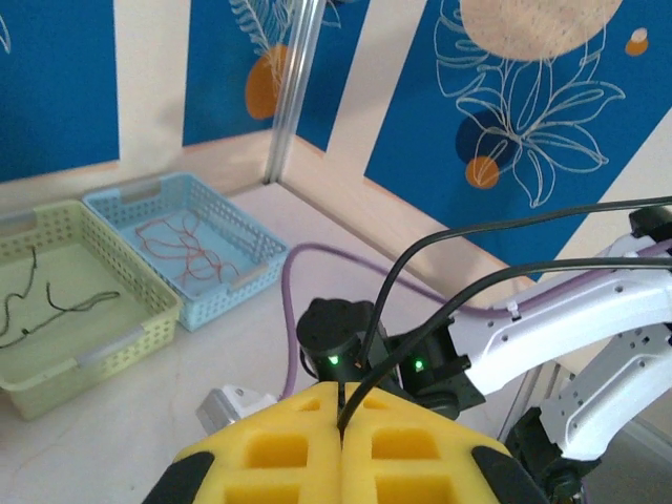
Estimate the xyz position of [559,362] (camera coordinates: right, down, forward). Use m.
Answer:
(0.436, 0.218, 0.803)

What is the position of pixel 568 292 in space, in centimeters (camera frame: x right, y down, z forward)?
(19.4, 3.4, 34.2)

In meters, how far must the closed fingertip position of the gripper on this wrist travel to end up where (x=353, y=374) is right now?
0.254

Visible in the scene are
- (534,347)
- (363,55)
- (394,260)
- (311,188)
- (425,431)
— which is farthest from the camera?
(311,188)

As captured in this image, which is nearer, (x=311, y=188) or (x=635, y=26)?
(x=635, y=26)

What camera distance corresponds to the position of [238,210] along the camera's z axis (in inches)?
29.90

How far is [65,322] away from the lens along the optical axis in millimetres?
574

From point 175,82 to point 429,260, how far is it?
0.601m

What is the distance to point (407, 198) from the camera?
2.868 ft

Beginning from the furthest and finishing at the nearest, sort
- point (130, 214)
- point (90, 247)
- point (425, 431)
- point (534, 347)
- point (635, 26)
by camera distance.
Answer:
1. point (130, 214)
2. point (90, 247)
3. point (635, 26)
4. point (534, 347)
5. point (425, 431)

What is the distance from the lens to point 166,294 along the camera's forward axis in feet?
1.879

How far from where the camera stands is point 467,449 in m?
0.063

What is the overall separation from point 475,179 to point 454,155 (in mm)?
60

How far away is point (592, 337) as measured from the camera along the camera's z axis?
34.1cm

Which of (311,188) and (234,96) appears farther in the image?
(311,188)

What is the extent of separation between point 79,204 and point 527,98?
2.455 feet

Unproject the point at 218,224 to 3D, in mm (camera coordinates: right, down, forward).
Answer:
(-229, -53, 804)

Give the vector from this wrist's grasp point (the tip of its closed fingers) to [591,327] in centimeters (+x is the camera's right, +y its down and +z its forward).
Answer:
(20.7, 2.7, 24.1)

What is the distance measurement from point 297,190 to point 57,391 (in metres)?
0.700

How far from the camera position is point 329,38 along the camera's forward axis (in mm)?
852

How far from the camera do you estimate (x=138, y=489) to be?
44.7cm

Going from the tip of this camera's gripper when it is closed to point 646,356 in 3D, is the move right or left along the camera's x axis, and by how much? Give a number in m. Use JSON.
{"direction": "right", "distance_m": 0.290}

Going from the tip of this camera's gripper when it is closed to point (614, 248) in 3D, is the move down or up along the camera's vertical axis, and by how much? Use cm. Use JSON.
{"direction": "up", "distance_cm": 3.7}

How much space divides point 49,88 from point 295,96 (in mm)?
495

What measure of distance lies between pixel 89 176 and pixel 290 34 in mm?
486

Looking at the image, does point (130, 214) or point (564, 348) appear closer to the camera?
point (564, 348)

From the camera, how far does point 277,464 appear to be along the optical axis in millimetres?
72
